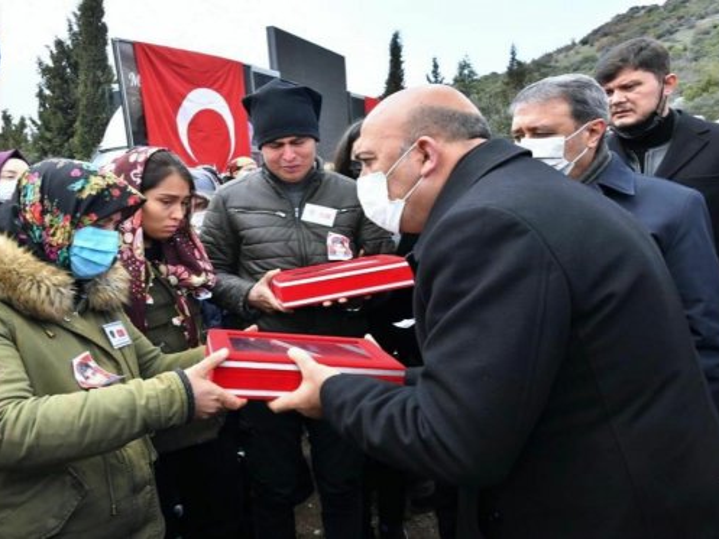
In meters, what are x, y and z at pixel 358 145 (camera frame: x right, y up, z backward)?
(0.00, 0.36, -1.81)

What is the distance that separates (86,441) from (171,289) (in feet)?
4.24

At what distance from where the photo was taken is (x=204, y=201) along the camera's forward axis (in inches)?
189

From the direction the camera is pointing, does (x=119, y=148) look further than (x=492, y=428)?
Yes

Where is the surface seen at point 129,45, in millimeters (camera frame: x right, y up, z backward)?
(-2363, 2304, -6378)

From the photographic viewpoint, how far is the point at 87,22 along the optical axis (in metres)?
31.2

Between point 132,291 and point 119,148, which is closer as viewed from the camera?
point 132,291

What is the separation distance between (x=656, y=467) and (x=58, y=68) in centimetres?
3653

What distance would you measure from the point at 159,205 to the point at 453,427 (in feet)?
6.40

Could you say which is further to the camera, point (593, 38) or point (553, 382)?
point (593, 38)

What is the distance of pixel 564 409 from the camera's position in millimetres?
1390

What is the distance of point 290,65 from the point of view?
11309 millimetres

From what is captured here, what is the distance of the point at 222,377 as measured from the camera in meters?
1.84

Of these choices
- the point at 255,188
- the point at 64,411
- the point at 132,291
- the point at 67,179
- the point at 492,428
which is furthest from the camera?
the point at 255,188

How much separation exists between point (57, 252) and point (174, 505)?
1.64m

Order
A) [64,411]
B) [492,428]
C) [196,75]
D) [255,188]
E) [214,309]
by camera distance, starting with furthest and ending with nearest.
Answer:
[196,75]
[214,309]
[255,188]
[64,411]
[492,428]

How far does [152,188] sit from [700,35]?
146ft

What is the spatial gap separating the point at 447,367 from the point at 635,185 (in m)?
1.60

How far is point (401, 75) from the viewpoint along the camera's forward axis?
46438mm

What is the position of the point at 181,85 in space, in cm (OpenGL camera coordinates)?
(-201, 208, -705)

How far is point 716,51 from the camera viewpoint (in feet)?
117

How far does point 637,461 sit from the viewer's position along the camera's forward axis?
1.38m

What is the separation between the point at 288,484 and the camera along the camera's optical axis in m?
3.06
